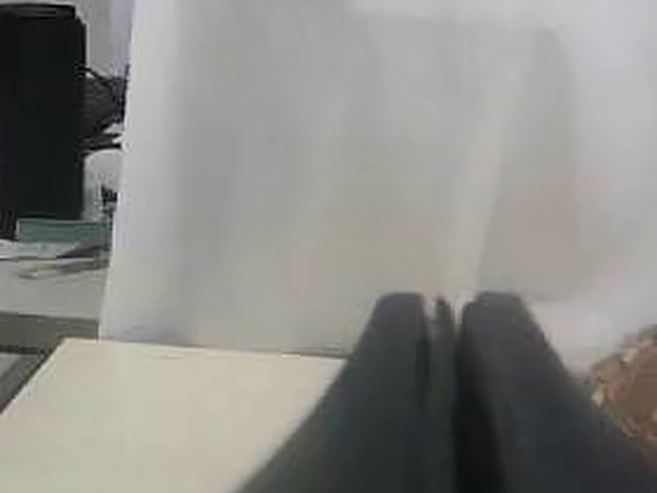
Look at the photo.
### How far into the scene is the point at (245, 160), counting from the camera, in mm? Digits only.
725

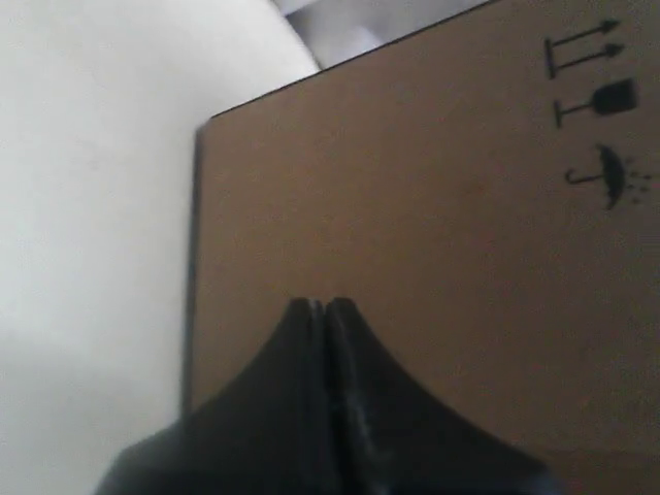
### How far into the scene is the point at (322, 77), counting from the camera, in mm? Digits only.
222

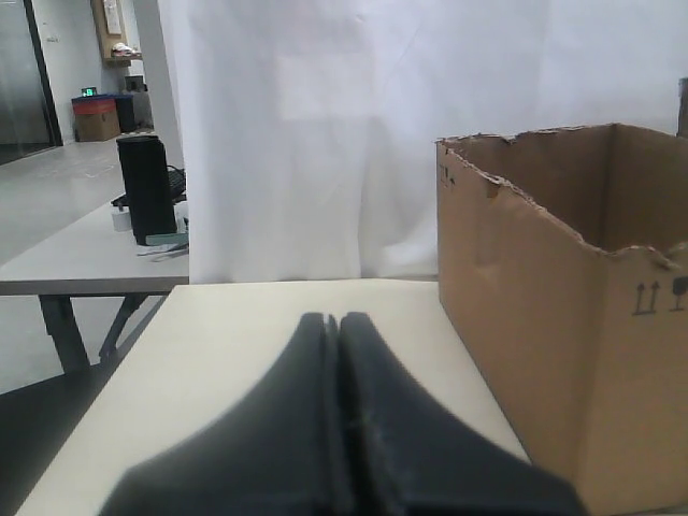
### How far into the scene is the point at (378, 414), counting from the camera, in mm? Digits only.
73

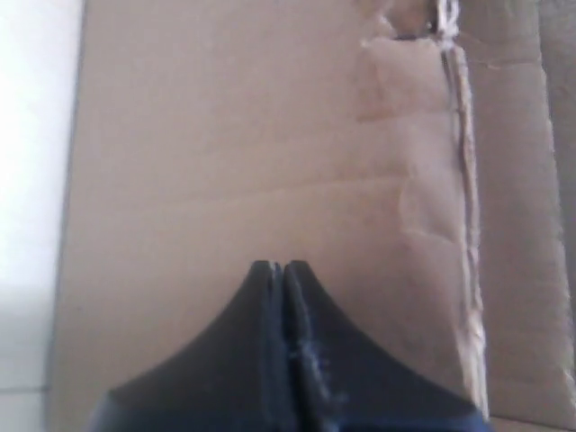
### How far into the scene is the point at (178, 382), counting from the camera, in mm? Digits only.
61

